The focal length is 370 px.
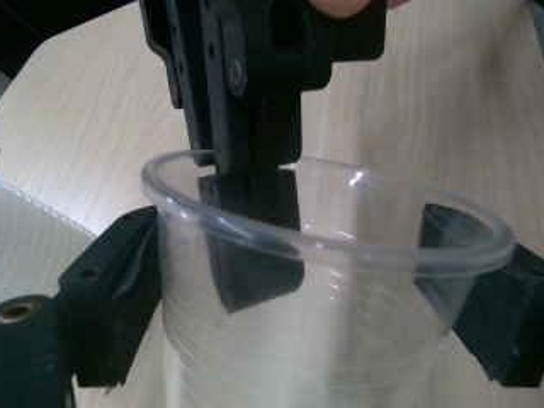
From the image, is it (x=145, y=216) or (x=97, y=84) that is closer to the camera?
(x=145, y=216)

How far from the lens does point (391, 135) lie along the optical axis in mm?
201

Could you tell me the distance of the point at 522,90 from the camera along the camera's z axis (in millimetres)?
185

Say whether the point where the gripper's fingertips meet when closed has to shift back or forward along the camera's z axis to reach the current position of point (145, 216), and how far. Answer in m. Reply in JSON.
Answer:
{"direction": "back", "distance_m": 0.025}

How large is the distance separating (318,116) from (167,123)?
12.9 cm

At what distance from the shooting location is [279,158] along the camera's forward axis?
0.293 feet

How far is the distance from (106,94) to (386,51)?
27.4 centimetres

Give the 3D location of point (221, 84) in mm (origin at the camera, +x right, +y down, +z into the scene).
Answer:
(-12, -28, 84)

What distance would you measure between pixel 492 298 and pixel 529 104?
0.481 ft

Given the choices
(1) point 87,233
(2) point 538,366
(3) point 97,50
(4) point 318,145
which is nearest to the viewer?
(2) point 538,366

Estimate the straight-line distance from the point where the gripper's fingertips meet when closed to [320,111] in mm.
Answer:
137

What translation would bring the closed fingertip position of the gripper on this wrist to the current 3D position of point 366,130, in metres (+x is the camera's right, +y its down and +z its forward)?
(0.048, -0.048, 0.097)

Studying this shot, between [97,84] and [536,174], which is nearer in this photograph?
[536,174]

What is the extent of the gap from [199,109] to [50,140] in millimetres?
326

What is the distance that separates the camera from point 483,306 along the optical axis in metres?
0.078

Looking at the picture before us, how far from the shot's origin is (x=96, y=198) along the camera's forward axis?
0.911 ft

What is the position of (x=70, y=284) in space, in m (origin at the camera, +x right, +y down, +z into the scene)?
(-0.035, 0.014, 0.062)

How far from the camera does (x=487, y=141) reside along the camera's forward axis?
0.584 ft

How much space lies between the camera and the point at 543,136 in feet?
0.555

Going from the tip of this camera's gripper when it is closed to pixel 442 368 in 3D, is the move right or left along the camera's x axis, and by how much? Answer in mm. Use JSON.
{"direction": "right", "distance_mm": 57}

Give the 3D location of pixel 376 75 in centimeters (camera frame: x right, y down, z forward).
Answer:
(6.4, -7.9, 22.9)

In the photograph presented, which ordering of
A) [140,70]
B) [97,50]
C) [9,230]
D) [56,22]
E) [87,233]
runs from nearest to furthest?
[9,230], [87,233], [140,70], [97,50], [56,22]

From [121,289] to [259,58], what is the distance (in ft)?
0.169

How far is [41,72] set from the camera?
482 mm

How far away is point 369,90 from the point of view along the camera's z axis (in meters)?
0.224

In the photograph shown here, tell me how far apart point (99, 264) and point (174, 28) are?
7.3 cm

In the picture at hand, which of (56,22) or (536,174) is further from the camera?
(56,22)
